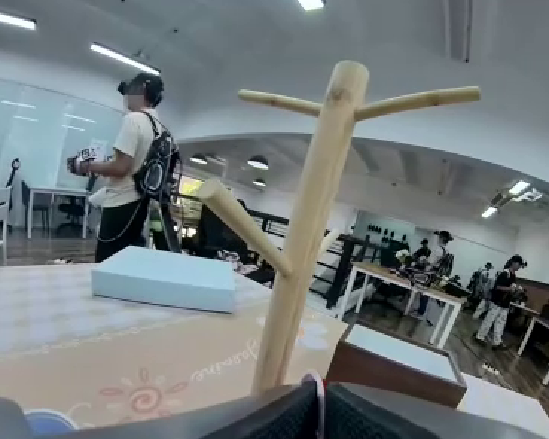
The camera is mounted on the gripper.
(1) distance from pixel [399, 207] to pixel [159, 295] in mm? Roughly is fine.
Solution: 5389
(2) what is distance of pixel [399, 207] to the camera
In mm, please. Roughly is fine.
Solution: 4813
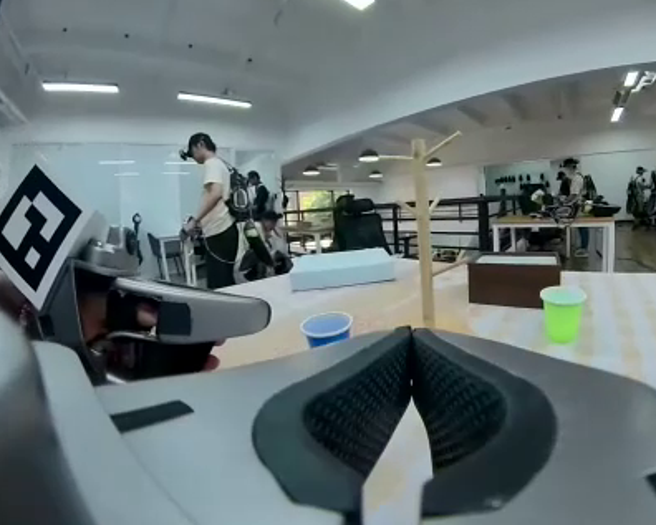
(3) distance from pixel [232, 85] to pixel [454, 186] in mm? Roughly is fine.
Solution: 5483
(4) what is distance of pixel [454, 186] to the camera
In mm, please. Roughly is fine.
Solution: 4912
